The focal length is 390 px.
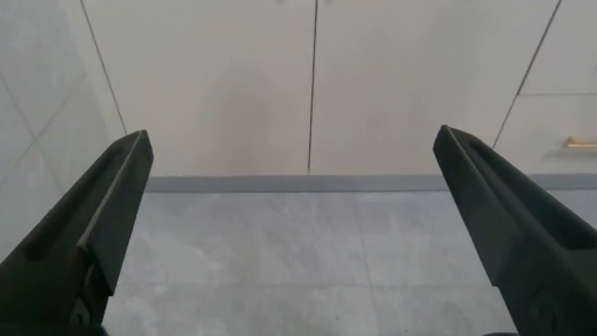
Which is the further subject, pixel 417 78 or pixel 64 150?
pixel 417 78

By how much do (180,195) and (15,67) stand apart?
0.524m

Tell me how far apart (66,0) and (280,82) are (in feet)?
1.288

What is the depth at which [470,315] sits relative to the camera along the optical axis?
0.780 meters

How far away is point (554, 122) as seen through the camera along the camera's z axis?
32.44 inches

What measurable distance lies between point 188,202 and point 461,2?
73.4 centimetres

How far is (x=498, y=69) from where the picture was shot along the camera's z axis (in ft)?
2.406

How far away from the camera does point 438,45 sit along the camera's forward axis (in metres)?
0.691

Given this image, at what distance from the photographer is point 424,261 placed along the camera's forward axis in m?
0.868

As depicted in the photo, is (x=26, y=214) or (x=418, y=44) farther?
(x=418, y=44)

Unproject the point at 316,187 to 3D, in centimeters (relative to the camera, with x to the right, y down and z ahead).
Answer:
(4.3, 5.0, 100.2)

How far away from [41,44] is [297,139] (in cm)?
49.6

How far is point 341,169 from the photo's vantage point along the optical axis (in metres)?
0.887

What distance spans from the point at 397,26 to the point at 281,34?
199mm

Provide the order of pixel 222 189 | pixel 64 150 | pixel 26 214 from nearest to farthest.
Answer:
pixel 26 214
pixel 64 150
pixel 222 189

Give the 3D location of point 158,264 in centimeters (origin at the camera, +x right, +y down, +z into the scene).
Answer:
(-30.9, 21.2, 81.7)

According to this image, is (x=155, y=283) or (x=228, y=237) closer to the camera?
(x=155, y=283)

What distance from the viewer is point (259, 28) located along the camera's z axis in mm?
649

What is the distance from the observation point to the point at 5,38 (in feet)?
1.619

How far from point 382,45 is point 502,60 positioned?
22.6cm

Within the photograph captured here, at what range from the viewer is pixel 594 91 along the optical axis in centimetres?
77.7

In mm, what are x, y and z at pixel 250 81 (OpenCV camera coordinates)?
(-92, -164, 717)

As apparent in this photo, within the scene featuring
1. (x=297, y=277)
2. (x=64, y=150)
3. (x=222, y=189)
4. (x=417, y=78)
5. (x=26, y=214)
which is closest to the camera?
(x=26, y=214)
